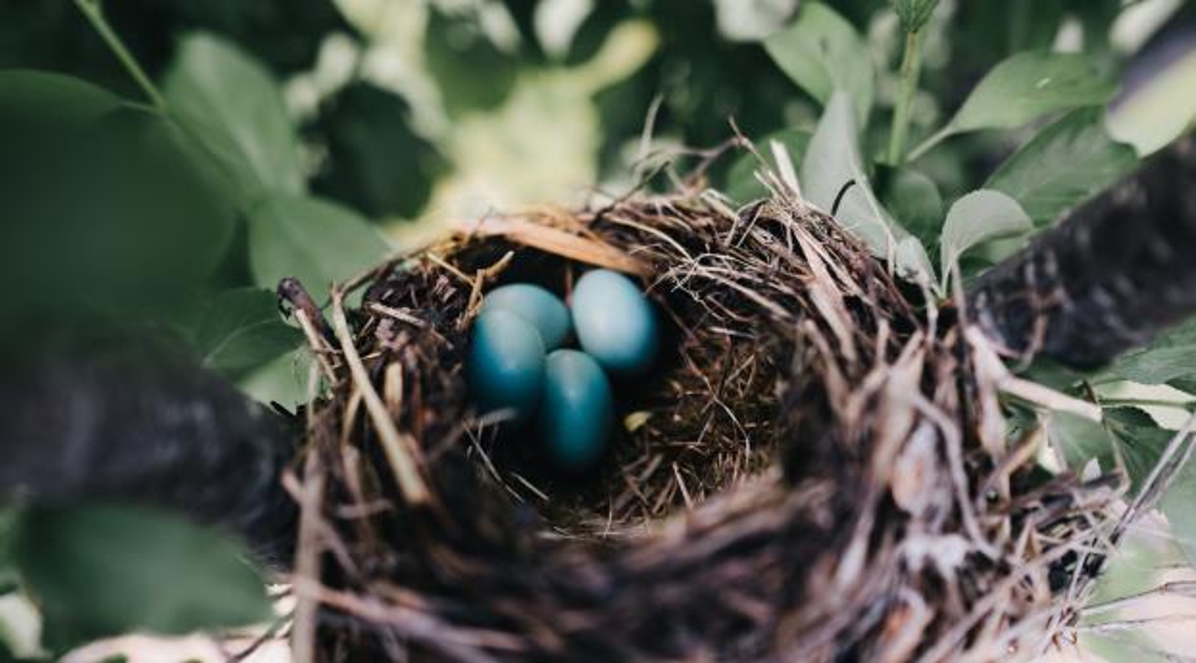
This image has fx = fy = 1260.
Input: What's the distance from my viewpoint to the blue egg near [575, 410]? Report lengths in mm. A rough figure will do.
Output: 317 millimetres
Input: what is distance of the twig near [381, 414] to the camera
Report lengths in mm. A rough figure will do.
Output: 243 millimetres
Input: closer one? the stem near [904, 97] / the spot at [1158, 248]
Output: the spot at [1158, 248]
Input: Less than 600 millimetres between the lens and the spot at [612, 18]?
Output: yep
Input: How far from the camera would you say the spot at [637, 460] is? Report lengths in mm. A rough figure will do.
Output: 339 millimetres
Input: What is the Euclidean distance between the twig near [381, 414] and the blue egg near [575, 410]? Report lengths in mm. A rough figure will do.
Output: 83 millimetres
